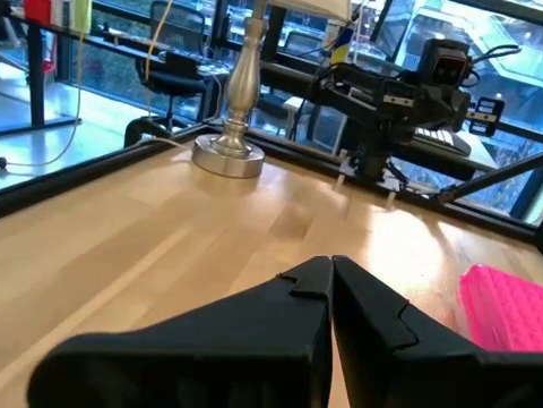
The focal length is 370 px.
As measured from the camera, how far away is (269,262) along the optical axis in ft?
1.383

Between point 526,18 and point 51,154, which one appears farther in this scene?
point 526,18

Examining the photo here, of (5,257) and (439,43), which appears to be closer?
(5,257)

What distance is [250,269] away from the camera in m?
0.401

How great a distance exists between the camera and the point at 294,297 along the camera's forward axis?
7.6 cm

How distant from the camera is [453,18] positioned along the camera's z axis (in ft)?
10.321

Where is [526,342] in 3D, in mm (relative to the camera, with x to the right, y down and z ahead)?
(239, 130, 329)

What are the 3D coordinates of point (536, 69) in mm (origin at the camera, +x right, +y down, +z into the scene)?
(2302, -1163, 3060)

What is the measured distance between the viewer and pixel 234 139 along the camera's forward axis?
635mm

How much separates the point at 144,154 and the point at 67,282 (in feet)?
1.051

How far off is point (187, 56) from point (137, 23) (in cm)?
163.2

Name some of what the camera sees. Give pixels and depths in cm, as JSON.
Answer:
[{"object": "box", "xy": [533, 312], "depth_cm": 37.5}]

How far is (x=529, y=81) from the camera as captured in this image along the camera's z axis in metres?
3.103

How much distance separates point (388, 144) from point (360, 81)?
0.137 meters

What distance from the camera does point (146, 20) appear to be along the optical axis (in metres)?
3.308

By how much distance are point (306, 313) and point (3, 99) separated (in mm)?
3790

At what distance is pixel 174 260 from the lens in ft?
1.258

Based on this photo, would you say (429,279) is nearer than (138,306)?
No
